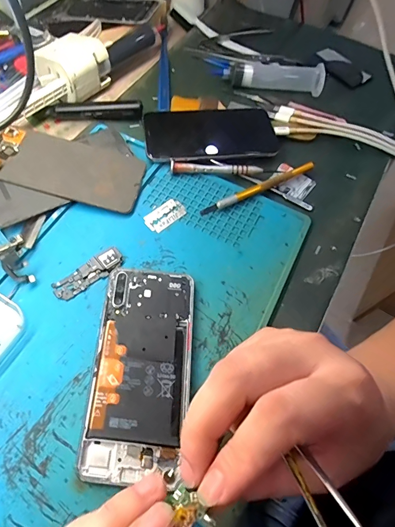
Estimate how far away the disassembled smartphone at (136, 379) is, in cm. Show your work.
Edges: (156, 272), (125, 486)
True size parallel to the image plane: about 16.2 cm
Size in pixels = sqrt((156 - 125)^2 + (486 - 272)^2) = 216 px
Focal length: about 350 px
Depth = focal length * true size / size in pixels = 350 * 16.2 / 216 = 26.2 cm
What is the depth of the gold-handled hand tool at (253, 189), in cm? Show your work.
Edges: (201, 214), (313, 163)
True size parallel to the image plane: about 12.2 cm
Size in pixels = sqrt((313 - 201)^2 + (214 - 163)^2) = 123 px
Depth = focal length * true size / size in pixels = 350 * 12.2 / 123 = 34.7 cm
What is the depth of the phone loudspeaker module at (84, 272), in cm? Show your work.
Edges: (55, 295), (121, 253)
True size parallel to the image plane: about 6.7 cm
Size in pixels = sqrt((121 - 55)^2 + (295 - 253)^2) = 78 px
Depth = focal length * true size / size in pixels = 350 * 6.7 / 78 = 30.1 cm
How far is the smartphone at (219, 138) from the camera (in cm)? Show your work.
Edges: (144, 136), (274, 132)
True size parallel to the image plane: about 14.3 cm
Size in pixels = sqrt((274 - 144)^2 + (136 - 132)^2) = 130 px
Depth = focal length * true size / size in pixels = 350 * 14.3 / 130 = 38.5 cm
